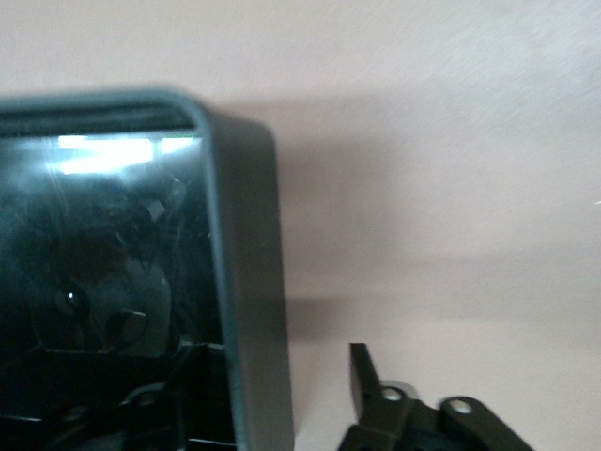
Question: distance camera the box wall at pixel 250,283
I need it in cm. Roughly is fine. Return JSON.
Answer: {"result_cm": 12}

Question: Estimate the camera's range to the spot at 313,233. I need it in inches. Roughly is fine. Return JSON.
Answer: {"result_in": 8}

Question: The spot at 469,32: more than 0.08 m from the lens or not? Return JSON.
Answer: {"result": true}

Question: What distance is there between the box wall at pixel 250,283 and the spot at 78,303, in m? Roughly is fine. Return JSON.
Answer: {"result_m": 0.14}

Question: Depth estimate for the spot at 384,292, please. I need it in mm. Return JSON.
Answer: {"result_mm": 200}

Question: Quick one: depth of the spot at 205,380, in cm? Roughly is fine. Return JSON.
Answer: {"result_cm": 15}

